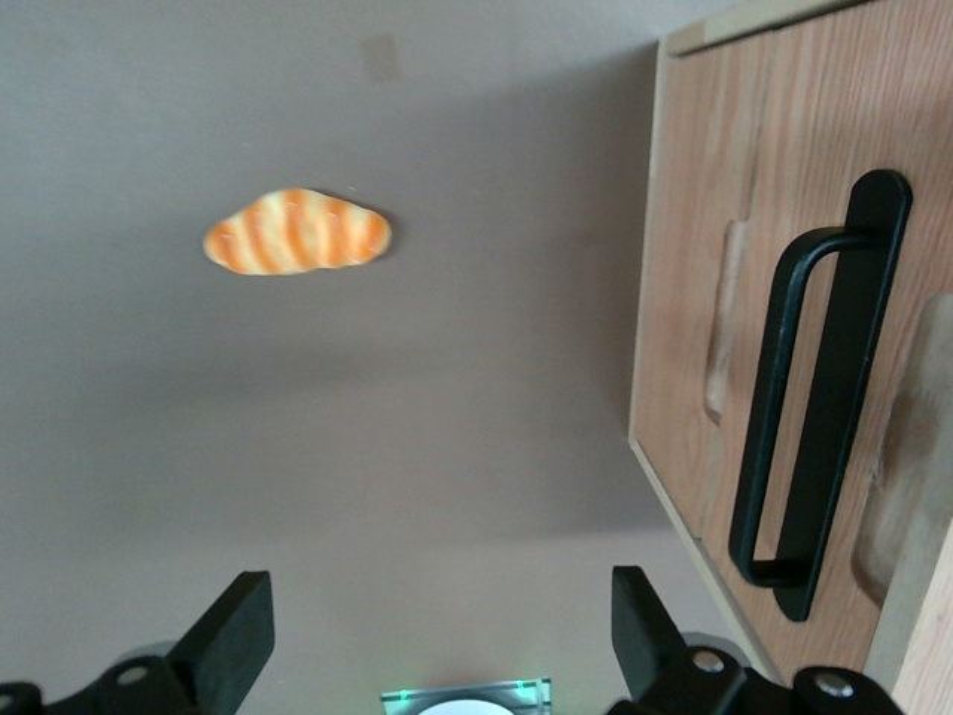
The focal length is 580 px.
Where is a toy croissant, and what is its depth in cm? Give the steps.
Location: (297, 233)
Endpoints: (203, 243), (385, 218)
Size in pixels = √((385 - 203)² + (243 - 218)²) = 184 px
Actual size ≈ 13.7 cm
Depth = focal length · actual size / size in pixels = 580 · 13.7 / 184 = 43.2 cm
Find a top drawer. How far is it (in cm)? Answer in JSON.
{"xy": [912, 253], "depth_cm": 19.9}
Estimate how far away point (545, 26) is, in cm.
41.0
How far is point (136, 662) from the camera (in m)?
0.10
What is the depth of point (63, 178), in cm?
43.5
